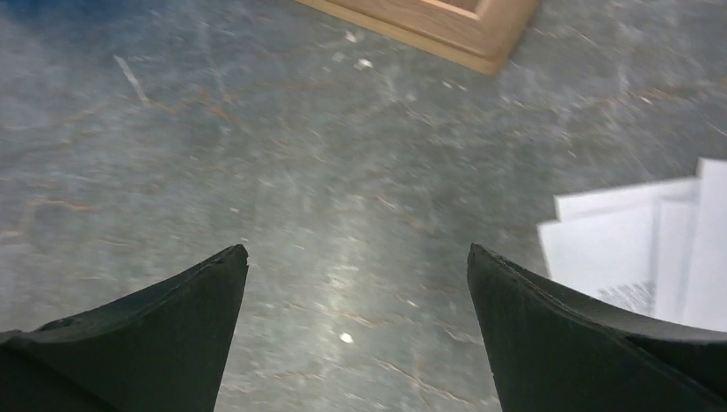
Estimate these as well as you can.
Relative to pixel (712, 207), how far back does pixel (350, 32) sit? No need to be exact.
The distance from the camera to pixel (350, 32) exceeds that to pixel (712, 207) by 77 mm.

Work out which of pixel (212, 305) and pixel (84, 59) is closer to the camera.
Of pixel (212, 305) and pixel (84, 59), the shallower in depth is pixel (212, 305).

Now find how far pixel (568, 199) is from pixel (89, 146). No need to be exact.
A string stretched from pixel (89, 146) to pixel (568, 199) would measure 420 mm.

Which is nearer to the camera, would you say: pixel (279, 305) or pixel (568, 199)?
When pixel (279, 305) and pixel (568, 199) are compared by distance to the camera, the closer is pixel (568, 199).

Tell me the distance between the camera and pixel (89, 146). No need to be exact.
Relative to the camera, pixel (89, 146) sits at a depth of 366 mm.

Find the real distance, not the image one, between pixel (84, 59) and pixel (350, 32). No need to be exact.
The distance from pixel (84, 59) to pixel (350, 32) is 285 mm.

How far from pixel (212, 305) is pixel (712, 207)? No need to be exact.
The direct distance between pixel (712, 207) and pixel (212, 305) works out to 265 mm.

